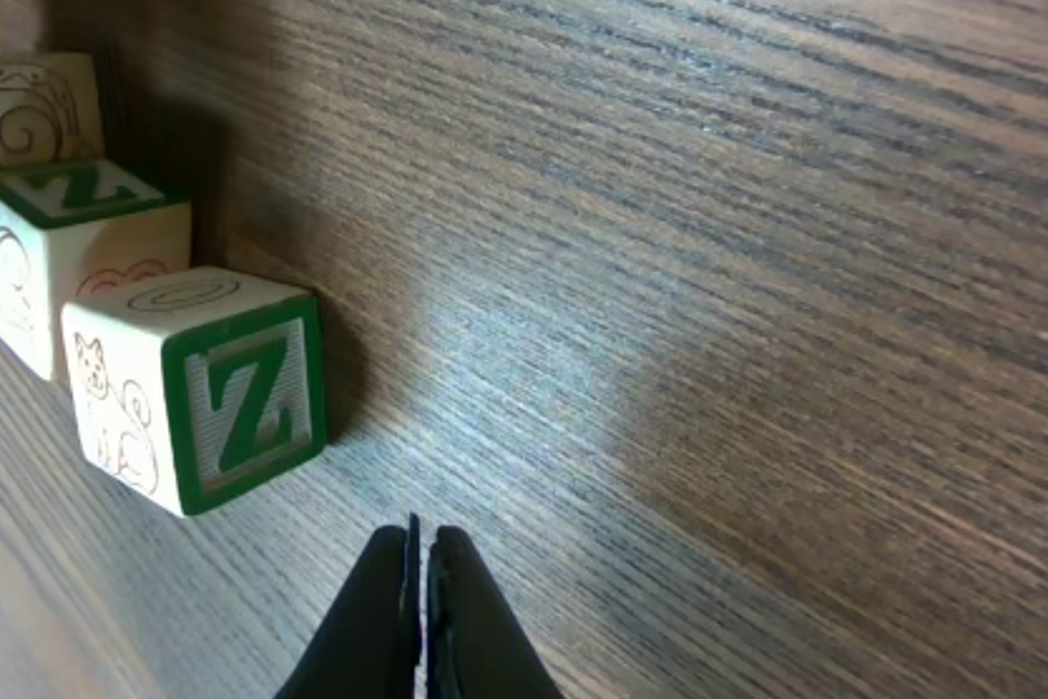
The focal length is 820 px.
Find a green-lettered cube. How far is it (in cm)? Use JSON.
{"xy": [192, 343], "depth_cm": 11.9}
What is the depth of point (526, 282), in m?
0.107
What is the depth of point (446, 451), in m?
0.124
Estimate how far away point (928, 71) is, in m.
0.072
